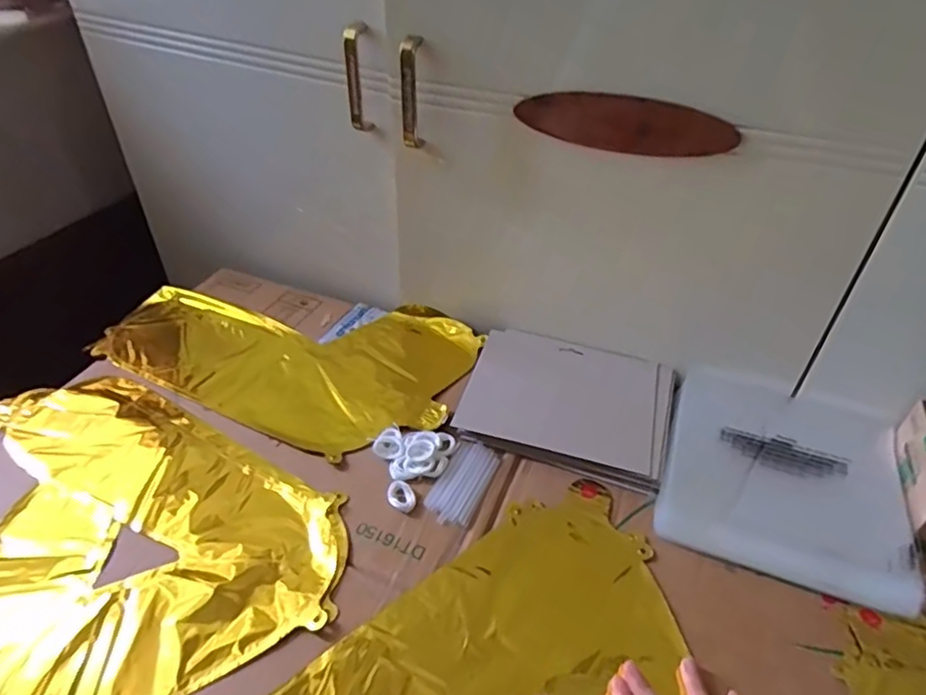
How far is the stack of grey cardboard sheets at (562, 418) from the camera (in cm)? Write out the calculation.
Edges: (469, 378), (669, 433)
True size ≈ 21.5 cm
Apparent size = √((669 − 469)² + (433 − 378)²) = 207 px
Focal length ≈ 610 px
Distance = focal length × true size / apparent size = 610 × 21.5 / 207 = 63.4 cm
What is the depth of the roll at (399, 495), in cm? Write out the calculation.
Edges: (401, 480), (401, 513)
True size ≈ 2.9 cm
Apparent size = 513 − 480 = 33 px
Distance = focal length × true size / apparent size = 610 × 2.9 / 33 = 53.6 cm
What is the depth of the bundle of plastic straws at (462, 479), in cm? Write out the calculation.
Edges: (483, 444), (439, 522)
True size ≈ 8.3 cm
Apparent size = √((483 − 439)² + (522 − 444)²) = 90 px
Distance = focal length × true size / apparent size = 610 × 8.3 / 90 = 56.3 cm
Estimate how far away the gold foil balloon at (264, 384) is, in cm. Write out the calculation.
Edges: (93, 344), (453, 384)
True size ≈ 42.1 cm
Apparent size = √((453 − 93)² + (384 − 344)²) = 362 px
Distance = focal length × true size / apparent size = 610 × 42.1 / 362 = 70.9 cm
